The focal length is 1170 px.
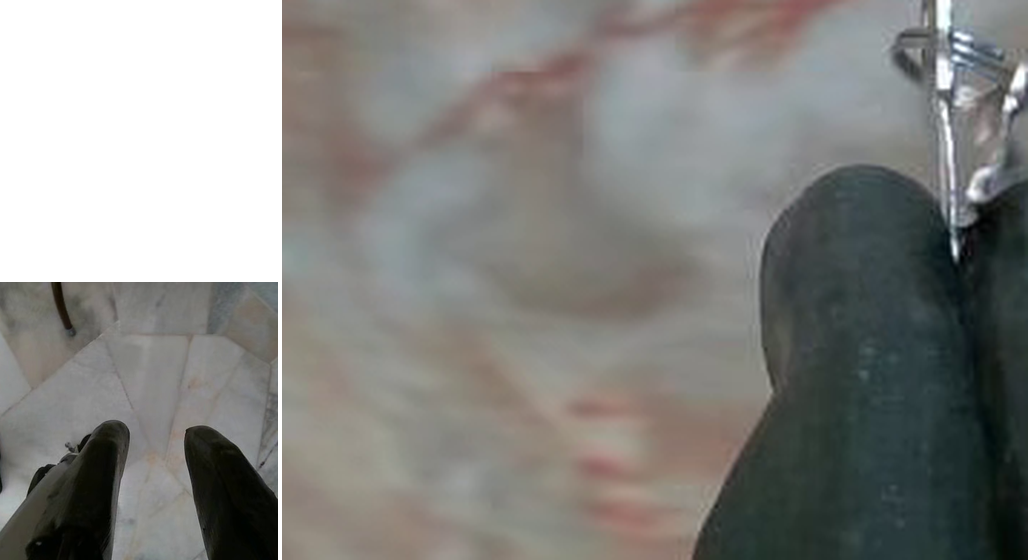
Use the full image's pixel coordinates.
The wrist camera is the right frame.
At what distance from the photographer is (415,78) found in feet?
0.99

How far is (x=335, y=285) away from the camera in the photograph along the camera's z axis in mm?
353

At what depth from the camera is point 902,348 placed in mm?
72

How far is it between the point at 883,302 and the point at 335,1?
24.8 cm

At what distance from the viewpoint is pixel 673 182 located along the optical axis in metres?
0.30

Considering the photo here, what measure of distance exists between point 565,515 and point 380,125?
0.14 meters

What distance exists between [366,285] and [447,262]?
2.9 cm

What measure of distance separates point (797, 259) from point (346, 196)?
26.0 cm

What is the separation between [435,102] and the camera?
1.002 ft

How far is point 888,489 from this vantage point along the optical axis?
61 mm

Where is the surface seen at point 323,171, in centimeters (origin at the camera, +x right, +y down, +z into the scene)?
(-8.8, -3.0, 33.0)

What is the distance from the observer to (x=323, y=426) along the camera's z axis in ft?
1.28

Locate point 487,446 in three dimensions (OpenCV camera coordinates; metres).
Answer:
(-0.050, 0.051, 0.373)

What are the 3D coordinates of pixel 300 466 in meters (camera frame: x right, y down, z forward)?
(-0.112, 0.060, 0.404)

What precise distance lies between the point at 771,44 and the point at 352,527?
0.24m

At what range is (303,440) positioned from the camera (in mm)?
396

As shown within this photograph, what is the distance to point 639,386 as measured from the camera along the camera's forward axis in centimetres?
34.0

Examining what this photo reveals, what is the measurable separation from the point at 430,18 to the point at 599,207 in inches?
2.46

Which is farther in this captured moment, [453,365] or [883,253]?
[453,365]
